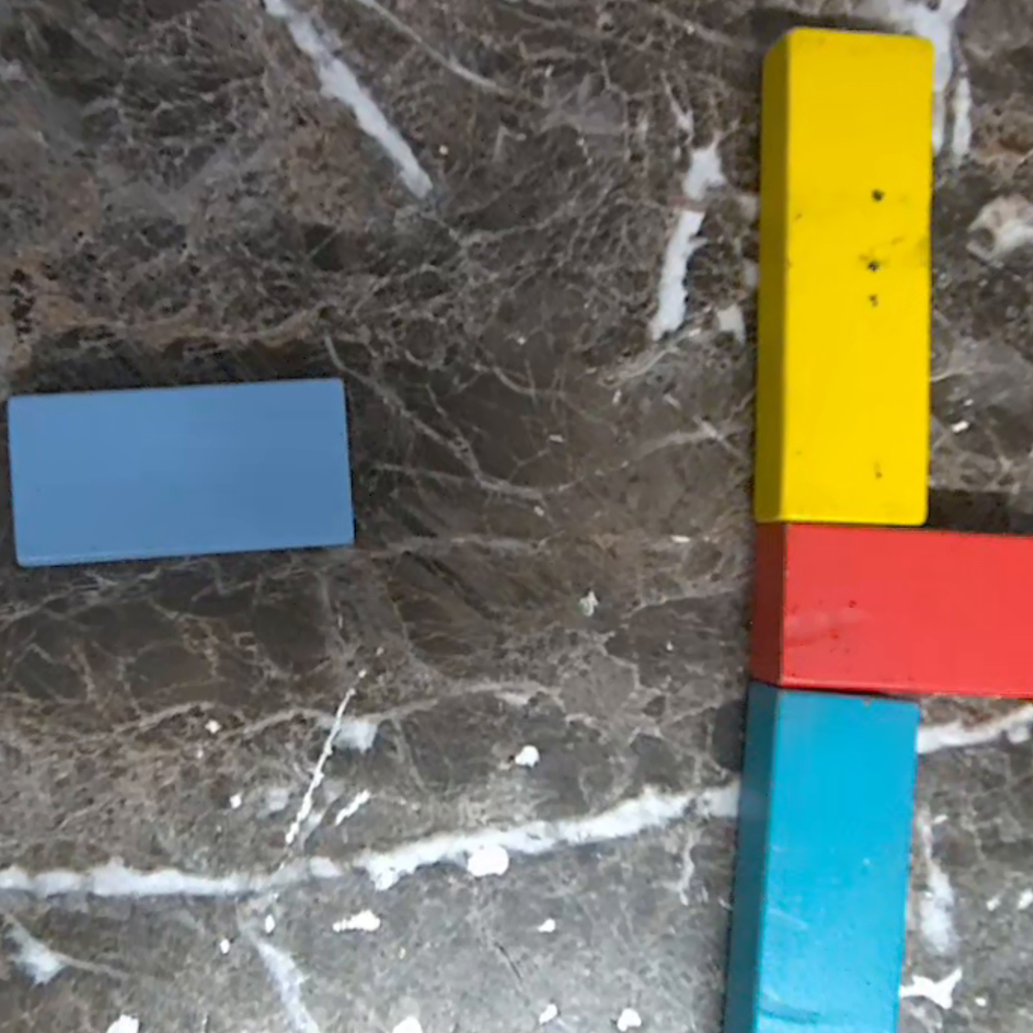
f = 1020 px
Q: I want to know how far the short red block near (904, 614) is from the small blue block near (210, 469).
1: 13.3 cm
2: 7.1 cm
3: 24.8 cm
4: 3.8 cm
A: 1: 13.3 cm
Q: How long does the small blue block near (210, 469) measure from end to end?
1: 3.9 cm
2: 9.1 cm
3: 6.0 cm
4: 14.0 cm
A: 3: 6.0 cm
